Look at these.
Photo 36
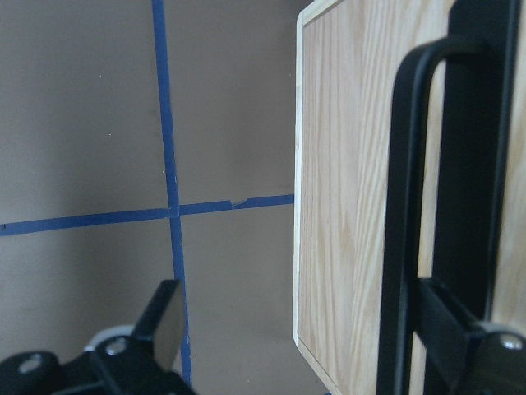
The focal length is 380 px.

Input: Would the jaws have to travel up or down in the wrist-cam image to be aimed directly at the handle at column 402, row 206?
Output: up
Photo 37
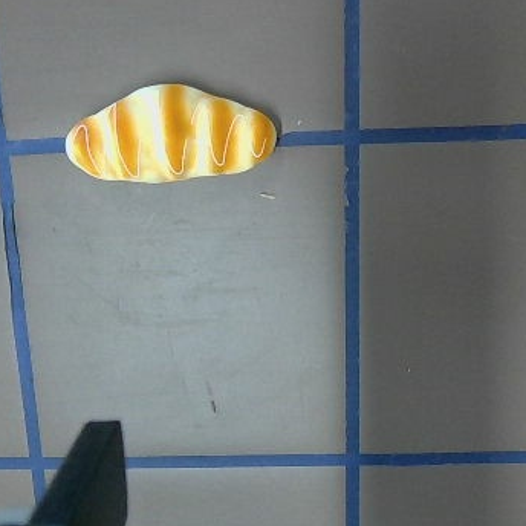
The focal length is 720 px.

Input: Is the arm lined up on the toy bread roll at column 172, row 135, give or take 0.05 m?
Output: No.
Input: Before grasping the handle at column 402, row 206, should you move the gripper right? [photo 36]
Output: Yes.
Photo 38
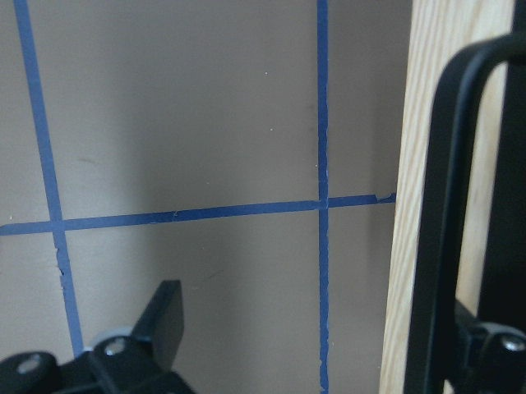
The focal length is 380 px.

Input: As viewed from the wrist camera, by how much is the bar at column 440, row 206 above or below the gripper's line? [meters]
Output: up 0.05
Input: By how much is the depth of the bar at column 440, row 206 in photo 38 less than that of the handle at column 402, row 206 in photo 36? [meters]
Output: 0.03
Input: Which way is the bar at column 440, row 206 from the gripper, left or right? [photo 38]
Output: right
